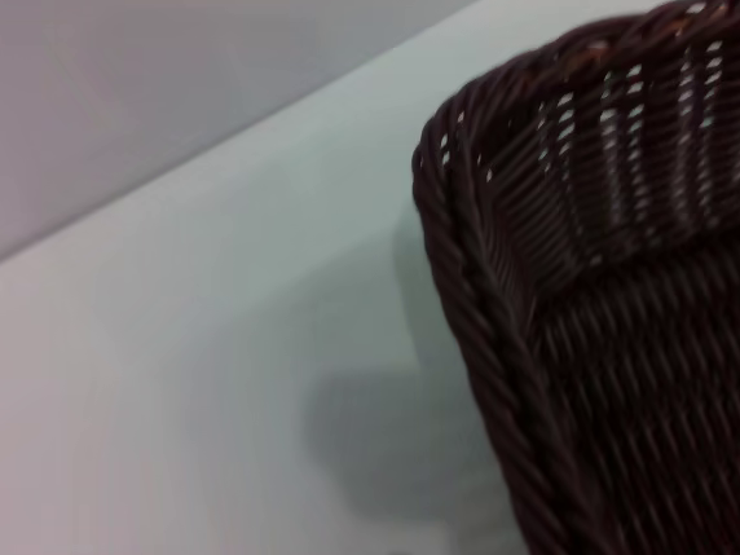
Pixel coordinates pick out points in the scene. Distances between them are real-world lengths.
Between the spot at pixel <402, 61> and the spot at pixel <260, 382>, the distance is 20.3cm.
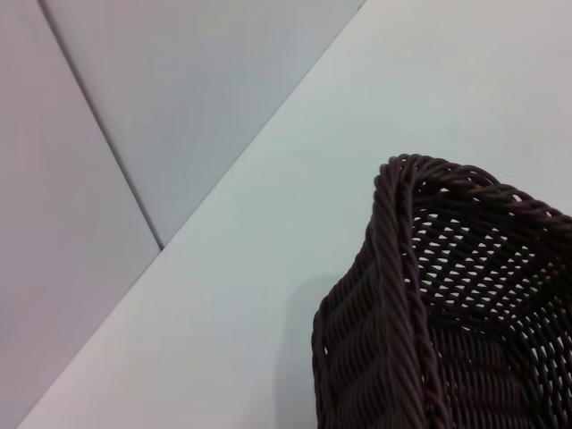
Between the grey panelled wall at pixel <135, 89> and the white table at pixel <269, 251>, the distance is 18.9cm.
